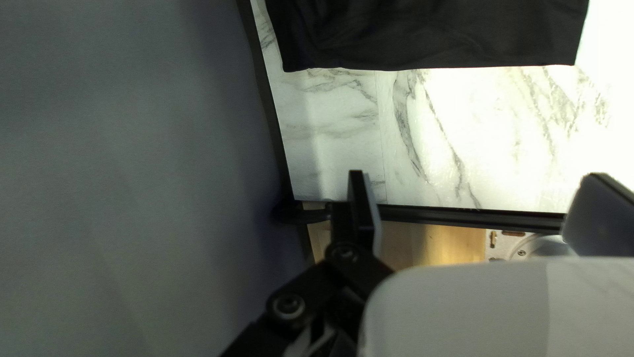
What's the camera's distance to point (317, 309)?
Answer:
93 mm
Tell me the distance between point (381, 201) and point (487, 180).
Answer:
148 mm
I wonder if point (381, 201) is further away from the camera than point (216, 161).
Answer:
yes
